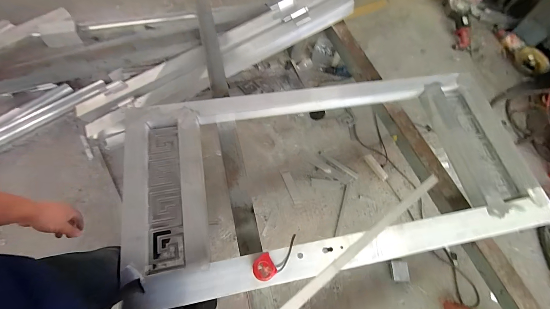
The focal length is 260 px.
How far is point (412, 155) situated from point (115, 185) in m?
1.522

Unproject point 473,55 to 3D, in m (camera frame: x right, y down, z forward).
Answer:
(1.628, -0.811, 2.157)

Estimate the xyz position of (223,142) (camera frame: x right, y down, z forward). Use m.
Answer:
(-0.205, -0.047, 1.049)

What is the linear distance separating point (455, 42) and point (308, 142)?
5.275 ft

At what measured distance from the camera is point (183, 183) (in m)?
0.959

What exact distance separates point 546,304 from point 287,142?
158.5 cm

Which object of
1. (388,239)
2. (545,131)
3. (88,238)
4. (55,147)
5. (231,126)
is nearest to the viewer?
(388,239)

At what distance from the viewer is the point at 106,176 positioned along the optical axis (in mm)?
1443

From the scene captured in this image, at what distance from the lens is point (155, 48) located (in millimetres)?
1356

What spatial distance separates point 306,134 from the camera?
5.333 feet

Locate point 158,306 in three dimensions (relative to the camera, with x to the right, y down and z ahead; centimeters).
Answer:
(-33.4, 43.8, 75.3)

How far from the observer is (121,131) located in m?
1.453

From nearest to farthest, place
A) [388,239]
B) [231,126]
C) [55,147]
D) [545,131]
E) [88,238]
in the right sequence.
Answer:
[388,239]
[231,126]
[88,238]
[55,147]
[545,131]

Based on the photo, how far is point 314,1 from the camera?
4.647ft

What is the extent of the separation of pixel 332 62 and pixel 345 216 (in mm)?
1121

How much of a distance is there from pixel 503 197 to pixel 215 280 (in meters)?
1.155

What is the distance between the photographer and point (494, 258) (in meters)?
0.969

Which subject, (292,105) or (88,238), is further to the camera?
(88,238)

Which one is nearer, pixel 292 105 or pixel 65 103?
pixel 292 105

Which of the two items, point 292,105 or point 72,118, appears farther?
point 72,118

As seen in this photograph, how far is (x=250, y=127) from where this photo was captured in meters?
1.598

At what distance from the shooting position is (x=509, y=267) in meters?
1.012

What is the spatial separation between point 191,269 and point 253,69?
1.386 m
